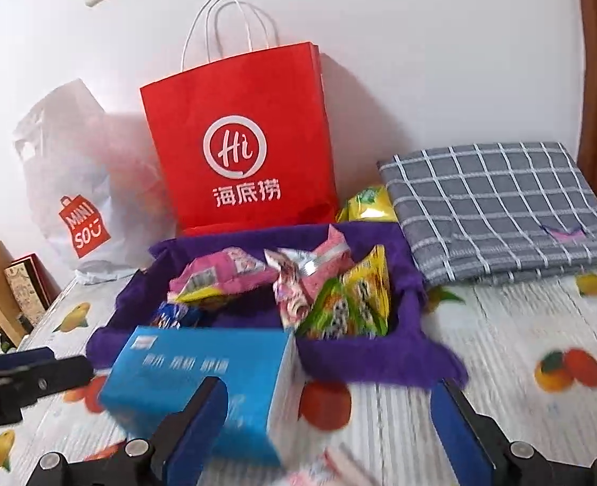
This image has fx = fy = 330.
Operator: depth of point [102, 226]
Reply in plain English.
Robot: 17.0 inches or so.
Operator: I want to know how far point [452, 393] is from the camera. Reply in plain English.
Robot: Roughly 3.4 inches from the viewpoint.
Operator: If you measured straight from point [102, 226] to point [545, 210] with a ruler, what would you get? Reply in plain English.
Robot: roughly 25.2 inches
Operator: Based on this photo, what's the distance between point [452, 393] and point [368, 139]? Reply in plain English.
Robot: I'd say 17.7 inches.
